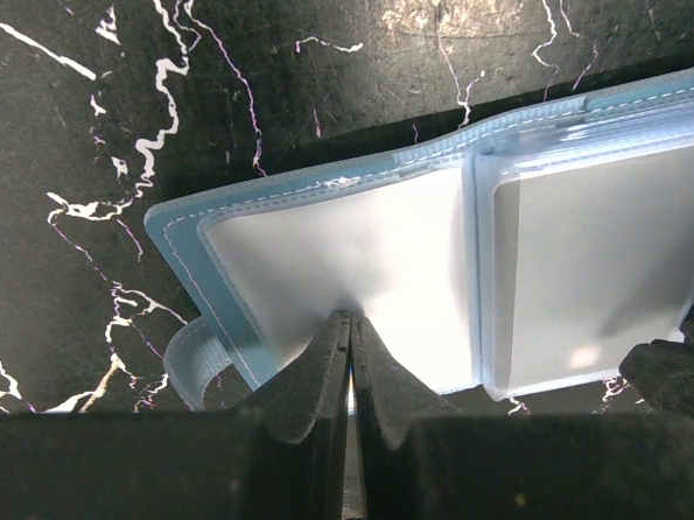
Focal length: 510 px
In this image, which is closer: the surface at (323, 443) or the surface at (195, 124)?
surface at (323, 443)
Which of the surface at (293, 208) or the surface at (582, 378) is the shorter distance from the camera?
surface at (293, 208)
Does the surface at (12, 260) lie farther from the camera than the surface at (21, 23)? Answer yes or no.
Yes.
Given 0.051 metres, is the surface at (92, 117) nearer the camera than that? Answer yes or no.
No.
how far between the surface at (12, 260) and the surface at (323, 443)
(in m) Just the number.
0.099
Using depth, how far is the surface at (92, 117) from the surface at (582, 378), in m? Just the number.
0.157
Measure the straight-line distance from the surface at (293, 208) to the surface at (21, 23). (in m) Just the number.
0.061
